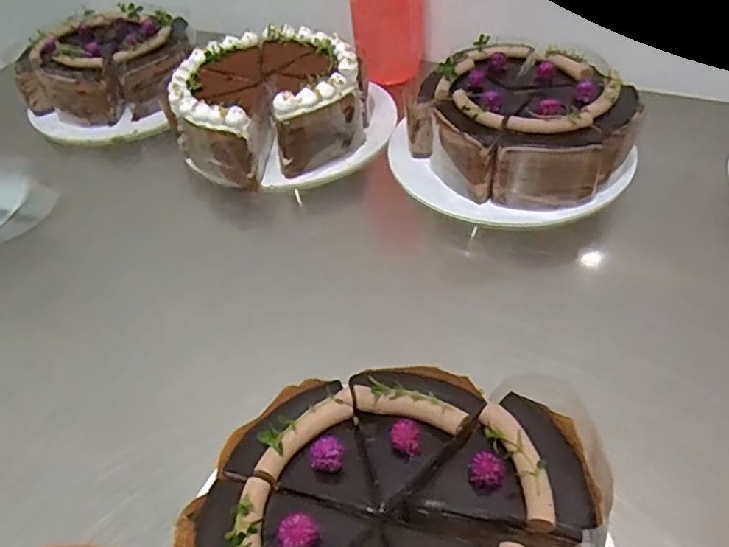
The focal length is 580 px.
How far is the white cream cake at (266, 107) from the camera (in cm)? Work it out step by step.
Edges: (166, 107), (363, 107)
Actual span ≈ 18.7 cm
Span in pixels = 363 - 166 = 197 px
Distance = focal length × actual span / span in pixels = 580 × 18.7 / 197 = 55.1 cm
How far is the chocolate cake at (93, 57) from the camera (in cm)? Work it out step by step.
Edges: (15, 82), (193, 48)
Actual span ≈ 19.8 cm
Span in pixels = √((193 - 15)² + (82 - 48)²) = 181 px
Distance = focal length × actual span / span in pixels = 580 × 19.8 / 181 = 63.4 cm
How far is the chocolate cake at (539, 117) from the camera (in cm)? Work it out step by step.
Edges: (407, 120), (642, 120)
Actual span ≈ 19.7 cm
Span in pixels = 642 - 407 = 235 px
Distance = focal length × actual span / span in pixels = 580 × 19.7 / 235 = 48.6 cm
